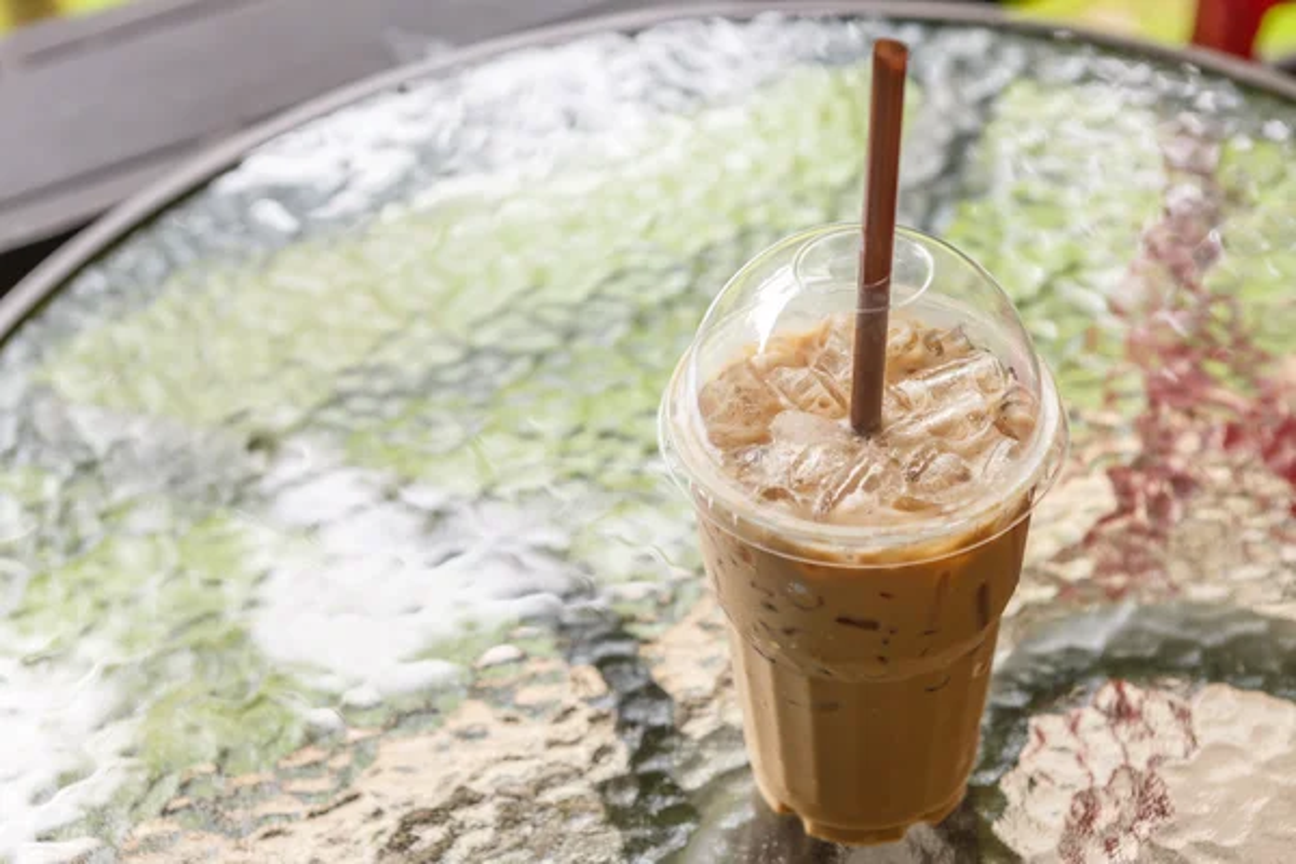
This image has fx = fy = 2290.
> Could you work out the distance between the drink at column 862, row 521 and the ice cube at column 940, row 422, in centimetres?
3.7
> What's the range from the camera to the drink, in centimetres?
55.3
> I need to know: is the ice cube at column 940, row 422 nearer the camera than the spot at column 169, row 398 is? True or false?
True
